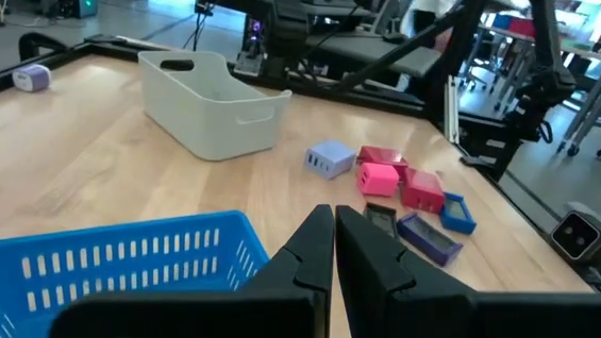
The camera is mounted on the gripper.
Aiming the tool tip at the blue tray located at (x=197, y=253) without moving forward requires 88 millimeters left and 100 millimeters down.
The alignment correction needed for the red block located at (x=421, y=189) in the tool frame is 137 millimeters right and 127 millimeters down.
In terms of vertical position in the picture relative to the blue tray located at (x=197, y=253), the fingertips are further up.
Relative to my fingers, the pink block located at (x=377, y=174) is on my right.
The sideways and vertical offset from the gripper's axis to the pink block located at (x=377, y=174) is 83 millimeters right and 111 millimeters down.
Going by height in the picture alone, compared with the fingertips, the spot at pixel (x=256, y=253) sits lower.
